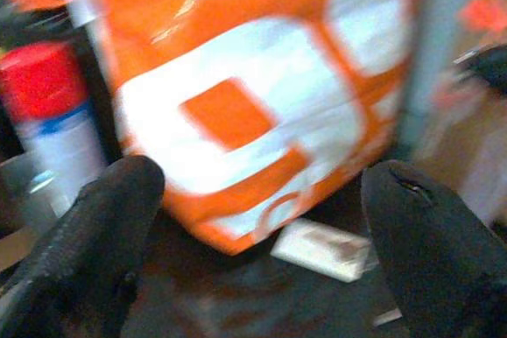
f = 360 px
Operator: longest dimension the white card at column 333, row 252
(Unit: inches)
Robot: 3.3 inches
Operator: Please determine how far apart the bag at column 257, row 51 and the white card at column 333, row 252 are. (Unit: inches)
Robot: 8.4 inches
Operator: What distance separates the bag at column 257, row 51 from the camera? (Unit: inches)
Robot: 10.2 inches
